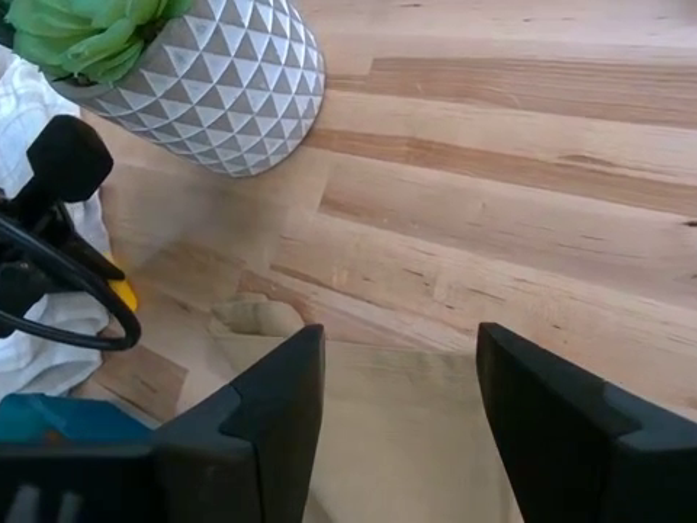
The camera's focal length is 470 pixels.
> What's the forward offset of the white patterned pot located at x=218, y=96 from the fingertips along the tool axis in mm? Answer in a sentence.
The approach-axis offset between the TCP and the white patterned pot is 182 mm.
> Say the move that gets the fingers lined up with the white patterned pot. Answer in mm. Answer in a sentence.
Lining up the fingers on the white patterned pot means moving them 91 mm left and 50 mm up.
